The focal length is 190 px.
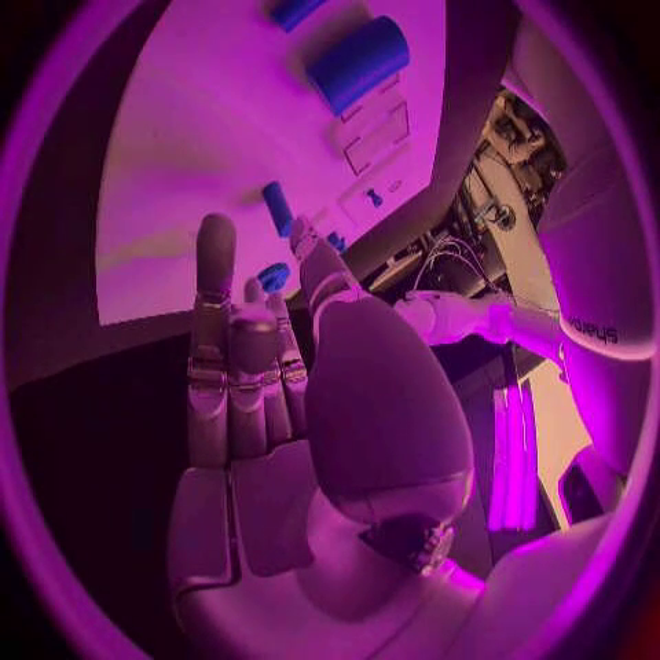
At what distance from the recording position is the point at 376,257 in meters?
0.583

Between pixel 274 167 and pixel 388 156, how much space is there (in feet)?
0.458

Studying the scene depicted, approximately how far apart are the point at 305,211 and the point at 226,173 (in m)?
0.109

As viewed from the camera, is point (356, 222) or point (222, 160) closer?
point (222, 160)

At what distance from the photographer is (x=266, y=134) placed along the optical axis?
9.9 centimetres

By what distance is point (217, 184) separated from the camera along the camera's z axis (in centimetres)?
11.0

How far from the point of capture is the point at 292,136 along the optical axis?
0.112 metres

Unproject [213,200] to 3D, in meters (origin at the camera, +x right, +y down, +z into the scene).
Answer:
(-0.091, -0.083, 0.119)

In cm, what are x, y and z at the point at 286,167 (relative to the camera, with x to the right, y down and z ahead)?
(-3.4, -11.2, 13.5)

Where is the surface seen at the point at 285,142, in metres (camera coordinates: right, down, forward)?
(-0.032, -0.115, 0.113)

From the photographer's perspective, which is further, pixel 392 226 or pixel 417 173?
pixel 392 226

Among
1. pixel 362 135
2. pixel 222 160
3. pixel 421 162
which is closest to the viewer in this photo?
pixel 222 160

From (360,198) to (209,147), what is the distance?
203 millimetres

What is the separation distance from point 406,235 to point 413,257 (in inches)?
47.54

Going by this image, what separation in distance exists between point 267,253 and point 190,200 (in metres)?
0.134

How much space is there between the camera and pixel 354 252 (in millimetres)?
427

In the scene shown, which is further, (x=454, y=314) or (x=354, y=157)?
(x=454, y=314)

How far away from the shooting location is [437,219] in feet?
1.882

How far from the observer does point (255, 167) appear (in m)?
0.118

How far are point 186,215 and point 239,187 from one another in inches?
1.87

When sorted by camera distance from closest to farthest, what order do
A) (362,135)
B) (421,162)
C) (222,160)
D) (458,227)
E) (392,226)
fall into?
(222,160), (362,135), (421,162), (392,226), (458,227)

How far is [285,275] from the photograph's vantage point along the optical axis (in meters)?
0.290

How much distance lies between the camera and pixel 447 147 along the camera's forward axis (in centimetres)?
20.4
